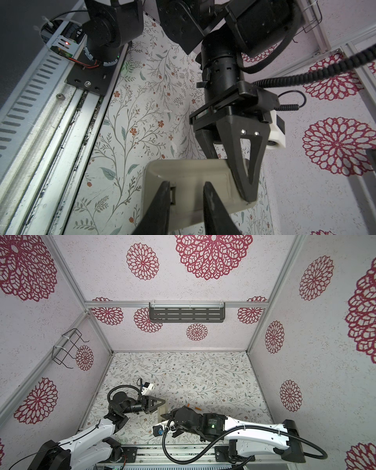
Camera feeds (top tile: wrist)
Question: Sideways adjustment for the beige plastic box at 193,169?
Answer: 7 millimetres to the right

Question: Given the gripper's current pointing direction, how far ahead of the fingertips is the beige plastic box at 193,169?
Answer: ~21 millimetres

